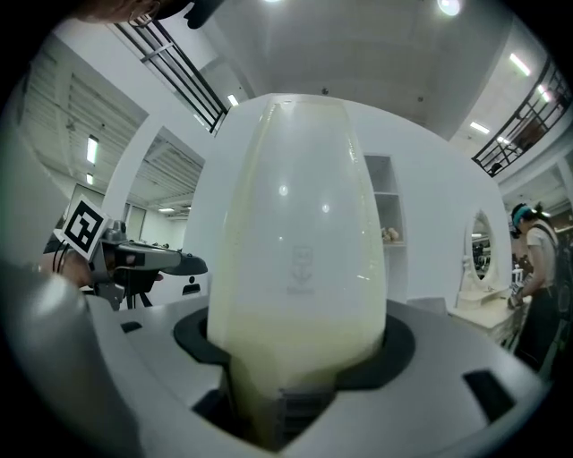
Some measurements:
From where the camera is, is the point at x=185, y=158 the more distant one compared to the point at x=381, y=206? Format: JSON

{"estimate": true}

I'd like to know the distance between the point at x=178, y=129 and the point at x=390, y=272. Give it in feet. Round it. Format: JSON

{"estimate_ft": 9}

Give the 3D distance separating the point at x=381, y=206 and the point at x=217, y=151. Give it in feet. Round it. Format: JSON

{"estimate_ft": 7}

Not the pixel distance, the real one: how far is the point at x=211, y=150 from the point at x=185, y=158 (feet)? Round it. Format: JSON

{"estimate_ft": 2}

How far off is the point at x=211, y=150 from whoever took this picture (feet)? Round it. Format: JSON

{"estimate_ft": 6}

Where along the depth axis is the point at x=240, y=121, counting from the camera (feet)? Round it. Format: JSON

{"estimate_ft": 6}

